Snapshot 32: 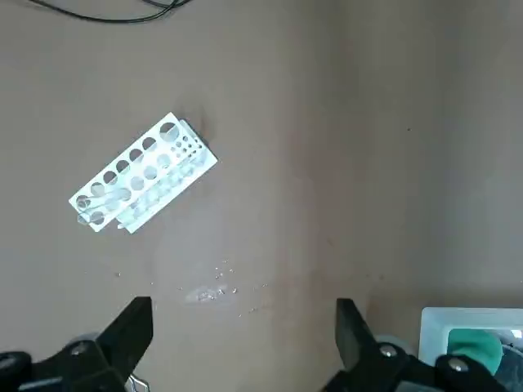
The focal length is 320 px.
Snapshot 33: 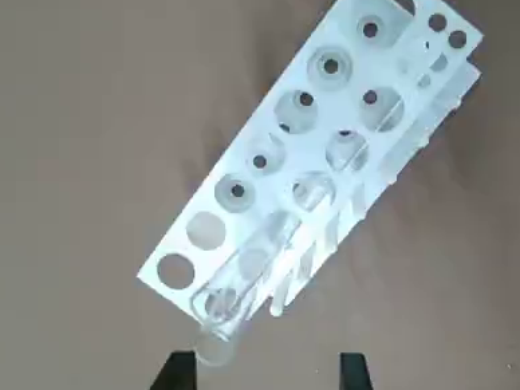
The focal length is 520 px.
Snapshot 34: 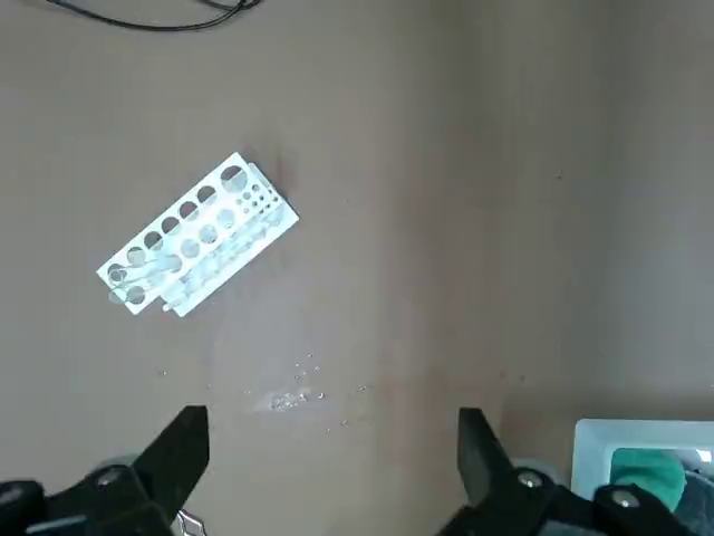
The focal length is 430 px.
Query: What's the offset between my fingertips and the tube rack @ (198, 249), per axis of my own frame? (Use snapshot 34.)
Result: 0.188 m left, 0.034 m up and 0.358 m forward
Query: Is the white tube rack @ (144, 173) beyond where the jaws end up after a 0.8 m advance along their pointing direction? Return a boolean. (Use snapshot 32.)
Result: false
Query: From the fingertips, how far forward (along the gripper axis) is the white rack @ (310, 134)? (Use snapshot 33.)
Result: approximately 0.130 m
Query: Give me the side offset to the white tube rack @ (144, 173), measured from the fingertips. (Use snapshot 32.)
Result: 0.187 m left
